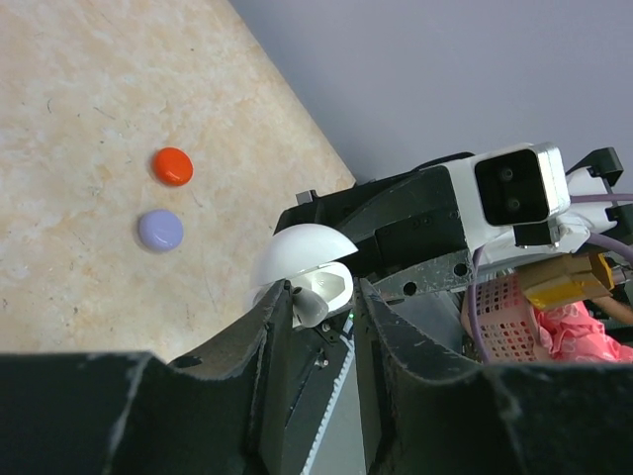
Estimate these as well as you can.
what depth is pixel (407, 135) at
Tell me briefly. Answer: 77.3 cm from the camera.
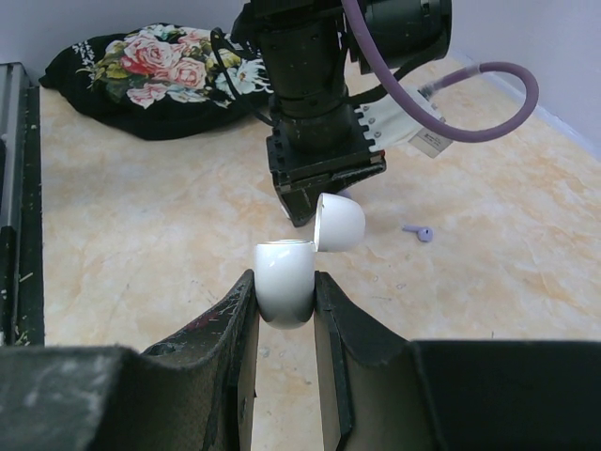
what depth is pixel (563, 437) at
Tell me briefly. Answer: 2.9 cm from the camera.
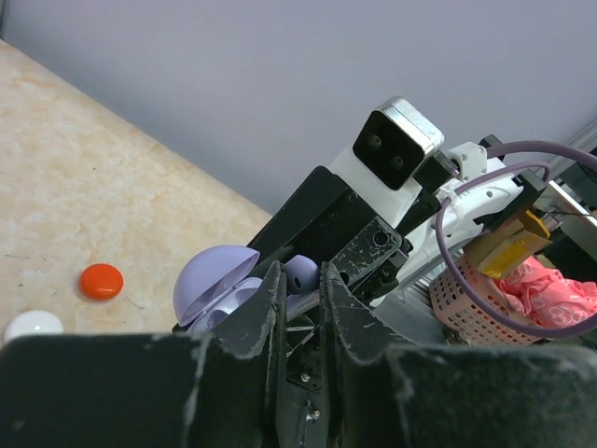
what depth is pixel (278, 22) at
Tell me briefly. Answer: 63.6 cm from the camera.
